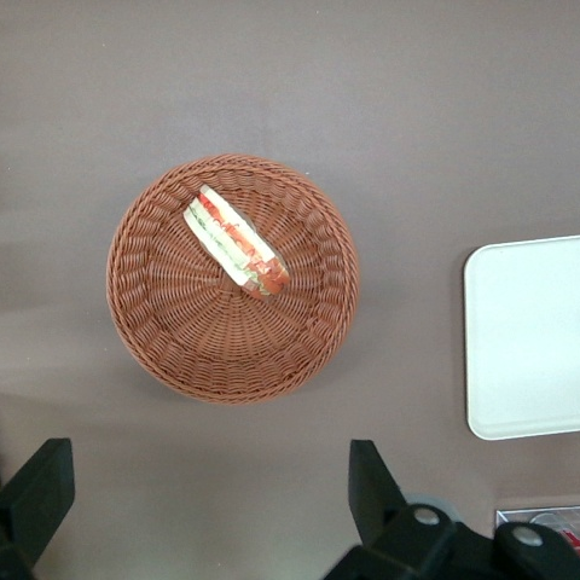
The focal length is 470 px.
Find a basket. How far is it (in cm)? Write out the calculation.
Pixel: (220, 344)
Edges: (144, 191), (321, 368)
Span in pixels = √((321 − 144)² + (368 − 191)²) = 250 px
Real span ≈ 29.0 cm
Depth = focal length × real span ÷ span in pixels = 470 × 29.0 ÷ 250 = 54.5 cm
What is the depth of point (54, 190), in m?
0.578
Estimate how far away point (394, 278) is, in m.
0.598
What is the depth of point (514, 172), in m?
0.573
